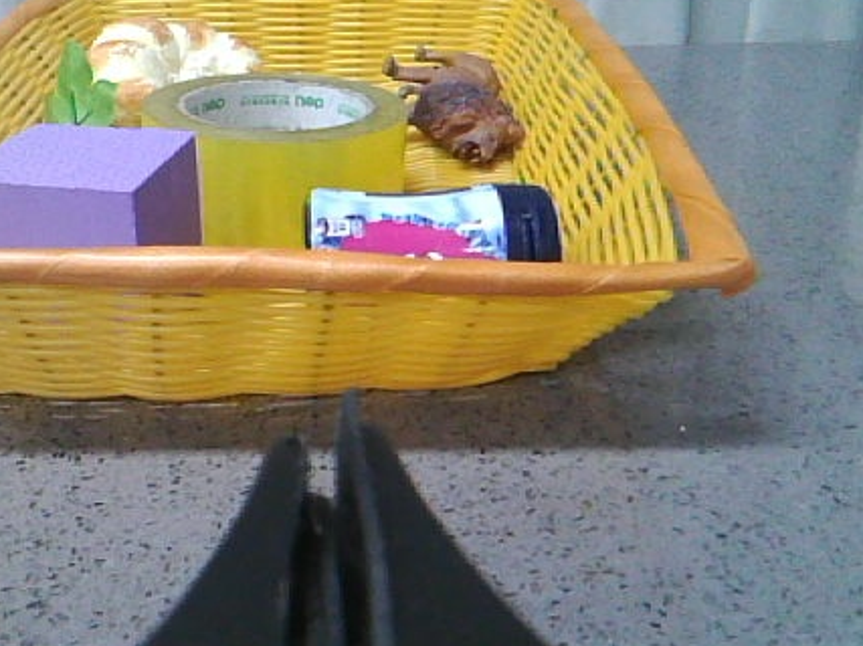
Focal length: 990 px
Measured along the approach axis, the fingertips are short of the purple block seen at column 77, row 188 by 18.0 centimeters.
With respect to the fingers, the small bottle seen at column 433, row 223 is located on the right.
Centering the tool tip on the purple block seen at column 77, row 188 calls for a sideways translation of 7.3 centimeters to the left.
